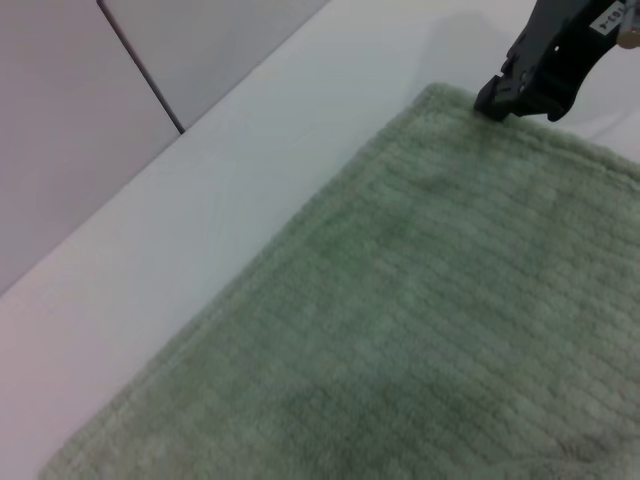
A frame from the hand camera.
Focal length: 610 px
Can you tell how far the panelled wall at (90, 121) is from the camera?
39.5 cm

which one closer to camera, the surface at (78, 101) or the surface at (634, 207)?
the surface at (634, 207)

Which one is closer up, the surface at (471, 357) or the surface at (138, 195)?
the surface at (471, 357)

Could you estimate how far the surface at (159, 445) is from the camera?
31.3 cm

